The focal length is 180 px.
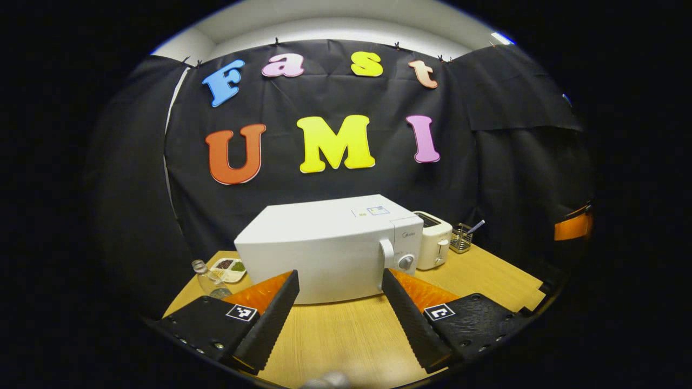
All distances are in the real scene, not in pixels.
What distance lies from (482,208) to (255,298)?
109.1 cm

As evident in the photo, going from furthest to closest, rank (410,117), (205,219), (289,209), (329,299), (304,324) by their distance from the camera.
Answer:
(410,117) → (205,219) → (289,209) → (329,299) → (304,324)

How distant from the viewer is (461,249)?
48.1cm

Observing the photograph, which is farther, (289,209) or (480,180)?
(480,180)

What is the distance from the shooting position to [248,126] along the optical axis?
2.016 feet

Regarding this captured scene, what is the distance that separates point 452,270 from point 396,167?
1.837 feet

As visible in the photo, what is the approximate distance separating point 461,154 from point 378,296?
2.948 feet

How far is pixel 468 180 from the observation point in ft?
2.65

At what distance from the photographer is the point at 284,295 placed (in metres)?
0.10

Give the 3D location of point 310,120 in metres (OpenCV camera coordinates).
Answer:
(-0.152, -0.388, 0.685)

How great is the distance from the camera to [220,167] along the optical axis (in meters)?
0.60

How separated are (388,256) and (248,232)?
28.0cm

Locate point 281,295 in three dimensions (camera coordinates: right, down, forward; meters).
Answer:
(-0.046, 0.081, 0.100)

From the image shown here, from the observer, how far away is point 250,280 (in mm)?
432

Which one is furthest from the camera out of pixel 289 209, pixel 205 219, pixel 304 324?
pixel 205 219

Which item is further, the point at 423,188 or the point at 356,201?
the point at 423,188

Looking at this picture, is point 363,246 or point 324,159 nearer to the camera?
point 363,246

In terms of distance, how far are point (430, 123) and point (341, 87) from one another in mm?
503

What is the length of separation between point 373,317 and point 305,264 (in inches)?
8.53

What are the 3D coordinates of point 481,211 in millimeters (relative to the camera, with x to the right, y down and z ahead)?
(799, 94, 772)

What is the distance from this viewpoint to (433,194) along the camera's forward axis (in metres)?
0.81

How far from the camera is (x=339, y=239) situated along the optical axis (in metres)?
0.29

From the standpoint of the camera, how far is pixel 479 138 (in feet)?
2.33
